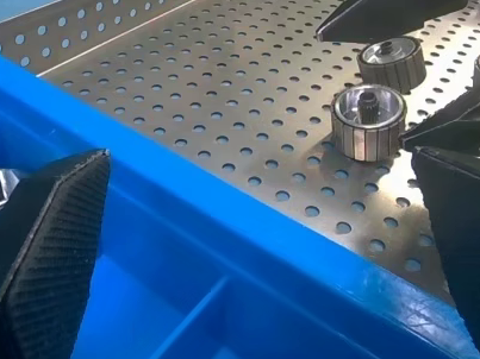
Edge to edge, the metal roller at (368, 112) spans thirty-three millimetres.
